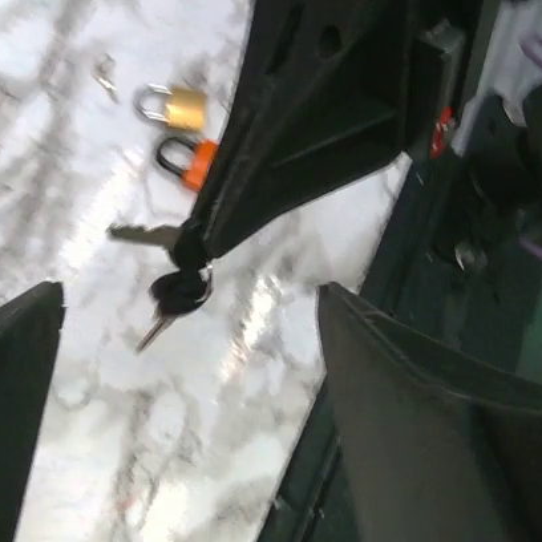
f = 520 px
* **gripper opening for the padlock @ (185, 104):** 33 millimetres
* **the padlock @ (185, 104) measured length:** 59 millimetres
* **the padlock @ (185, 104) camera depth:** 423 millimetres
